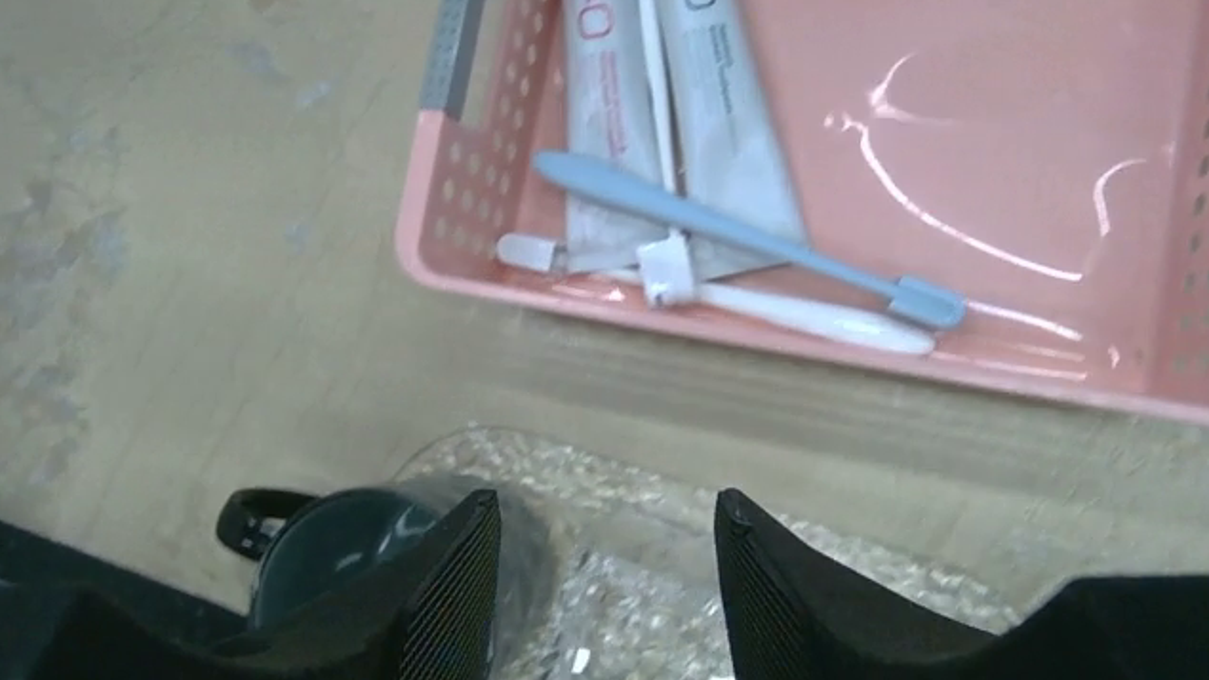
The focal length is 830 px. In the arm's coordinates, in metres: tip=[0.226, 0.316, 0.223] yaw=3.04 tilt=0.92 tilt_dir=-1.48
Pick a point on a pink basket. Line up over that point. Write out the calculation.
Pink basket: at (1061, 8)
Spot straight below the gripper: (726, 460)
Offset right in the image ~ 0.144 m
Offset up in the image ~ 0.185 m
Image right, in the arm's axes = (cos(yaw), sin(yaw)) = (cos(3.04), sin(3.04)) = (-0.995, 0.101)
Image up, in the arm's axes = (-sin(yaw), cos(yaw)) = (-0.101, -0.995)
Move = offset right * image right + offset up * image up = 0.144 * (-0.995, 0.101) + 0.185 * (-0.101, -0.995) = (-0.162, -0.170) m
New position = tip + move = (0.226, 0.316) + (-0.162, -0.170) = (0.064, 0.146) m
Distance to move = sqrt((-0.162)**2 + (-0.170)**2) = 0.235 m
Already lined up (within 0.02 m)? 0.235 >= 0.02, so no
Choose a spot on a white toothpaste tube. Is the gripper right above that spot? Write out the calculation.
White toothpaste tube: at (737, 176)
Spot straight below the gripper: (726, 460)
Offset right in the image ~ 0.010 m
Offset up in the image ~ 0.117 m
Image right, in the arm's axes = (cos(yaw), sin(yaw)) = (cos(3.04), sin(3.04)) = (-0.995, 0.101)
Image up, in the arm's axes = (-sin(yaw), cos(yaw)) = (-0.101, -0.995)
Move = offset right * image right + offset up * image up = 0.010 * (-0.995, 0.101) + 0.117 * (-0.101, -0.995) = (-0.022, -0.115) m
New position = tip + move = (0.226, 0.316) + (-0.022, -0.115) = (0.204, 0.201) m
Distance to move = sqrt((-0.022)**2 + (-0.115)**2) = 0.117 m
Lined up (within 0.02 m)? 0.117 >= 0.02, so no
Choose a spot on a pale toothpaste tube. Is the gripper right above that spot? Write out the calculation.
Pale toothpaste tube: at (608, 84)
Spot straight below the gripper: (726, 460)
Offset right in the image ~ -0.042 m
Offset up in the image ~ 0.157 m
Image right, in the arm's axes = (cos(yaw), sin(yaw)) = (cos(3.04), sin(3.04)) = (-0.995, 0.101)
Image up, in the arm's axes = (-sin(yaw), cos(yaw)) = (-0.101, -0.995)
Move = offset right * image right + offset up * image up = -0.042 * (-0.995, 0.101) + 0.157 * (-0.101, -0.995) = (0.026, -0.160) m
New position = tip + move = (0.226, 0.316) + (0.026, -0.160) = (0.252, 0.156) m
Distance to move = sqrt(0.026**2 + (-0.160)**2) = 0.162 m
Lined up (within 0.02 m)? 0.162 >= 0.02, so no
